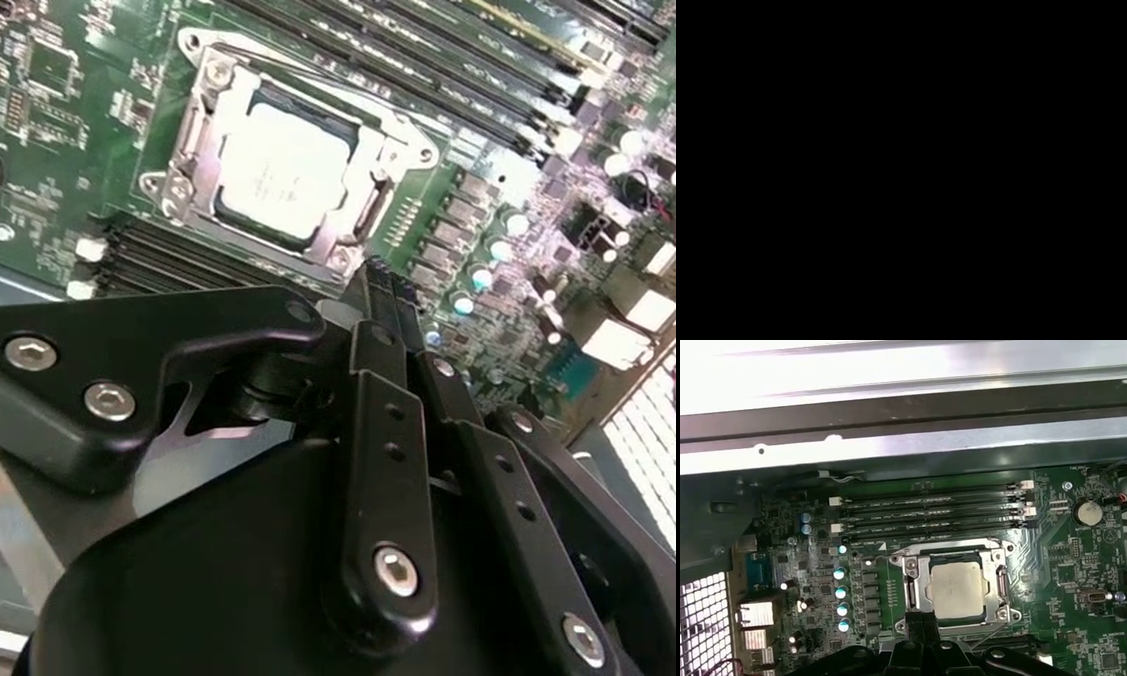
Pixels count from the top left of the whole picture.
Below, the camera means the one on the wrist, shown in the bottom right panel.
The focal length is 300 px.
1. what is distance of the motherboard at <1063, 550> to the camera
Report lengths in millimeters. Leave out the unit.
243
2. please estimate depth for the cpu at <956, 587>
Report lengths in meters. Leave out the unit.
0.233
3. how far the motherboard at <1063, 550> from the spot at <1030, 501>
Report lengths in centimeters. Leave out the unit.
5.4
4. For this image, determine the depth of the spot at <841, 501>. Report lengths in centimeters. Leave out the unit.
22.6
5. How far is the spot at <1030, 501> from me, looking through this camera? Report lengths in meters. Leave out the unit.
0.228
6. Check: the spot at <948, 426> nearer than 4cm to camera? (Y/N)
N
